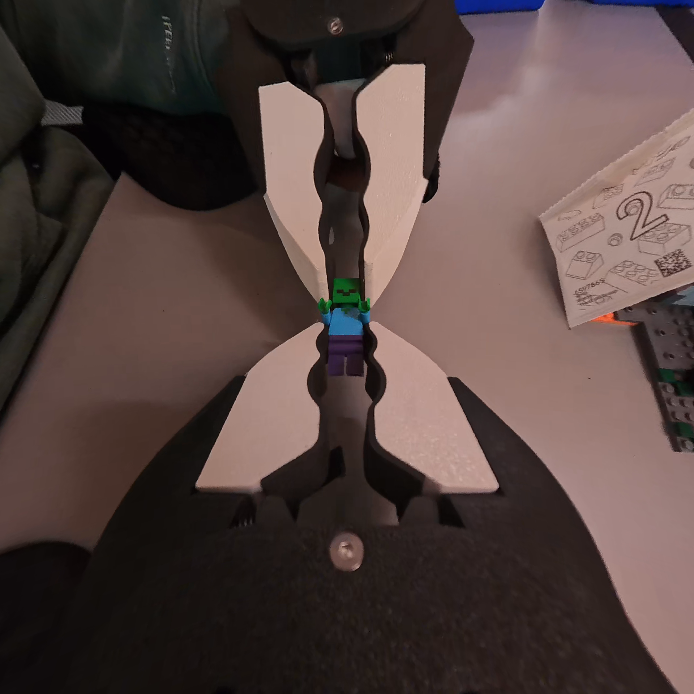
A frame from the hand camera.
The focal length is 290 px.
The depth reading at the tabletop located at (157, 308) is 18.4 cm.
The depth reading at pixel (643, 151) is 17.3 cm.
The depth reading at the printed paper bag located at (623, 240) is 17.0 cm.
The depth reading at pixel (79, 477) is 14.6 cm.
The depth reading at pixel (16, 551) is 12.6 cm.
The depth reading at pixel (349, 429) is 16.2 cm.
